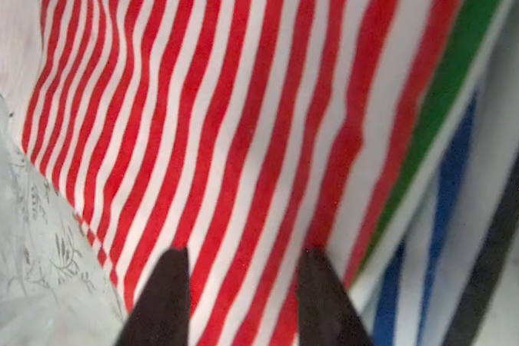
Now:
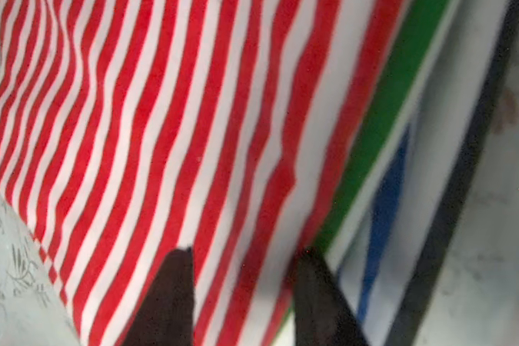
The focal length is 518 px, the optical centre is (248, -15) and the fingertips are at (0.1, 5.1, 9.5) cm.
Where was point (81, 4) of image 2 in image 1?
out of view
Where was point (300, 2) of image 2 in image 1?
out of view
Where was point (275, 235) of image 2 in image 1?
[343, 200]
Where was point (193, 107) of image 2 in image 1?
[244, 77]
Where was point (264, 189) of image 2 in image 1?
[327, 154]
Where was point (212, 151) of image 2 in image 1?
[266, 121]
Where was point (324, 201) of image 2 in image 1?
[395, 162]
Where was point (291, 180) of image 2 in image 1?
[358, 141]
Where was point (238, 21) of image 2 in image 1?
out of view
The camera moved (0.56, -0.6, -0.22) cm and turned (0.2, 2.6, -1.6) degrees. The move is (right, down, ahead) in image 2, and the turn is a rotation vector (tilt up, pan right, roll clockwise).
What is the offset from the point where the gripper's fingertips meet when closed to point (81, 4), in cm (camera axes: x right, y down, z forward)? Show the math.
Same point in image 1: out of view, so can't triangulate
Depth by eye ≈ 14.4 cm
Right of the camera = (x - centre x) · depth / focal length = (81 - 248) · 14.4 / 518 = -4.6 cm
Down from the camera = (y - centre y) · depth / focal length = (4 - (-15)) · 14.4 / 518 = 0.5 cm
From the fingertips = (right, down, depth) - fingertips = (-4.6, 0.5, 14.4) - (0.1, 5.1, 9.5) = (-4.7, -4.6, 4.9) cm
Would closing now pinch that exact spot? no
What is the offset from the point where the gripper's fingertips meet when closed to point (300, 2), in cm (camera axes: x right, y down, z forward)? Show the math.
Same point in image 1: out of view, so can't triangulate
Depth by eye ≈ 9.3 cm
Right of the camera = (x - centre x) · depth / focal length = (300 - 248) · 9.3 / 518 = 0.9 cm
Down from the camera = (y - centre y) · depth / focal length = (2 - (-15)) · 9.3 / 518 = 0.3 cm
From the fingertips = (right, down, depth) - fingertips = (0.9, 0.3, 9.3) - (0.1, 5.1, 9.5) = (0.8, -4.8, -0.2) cm
Would closing now pinch that exact spot? no
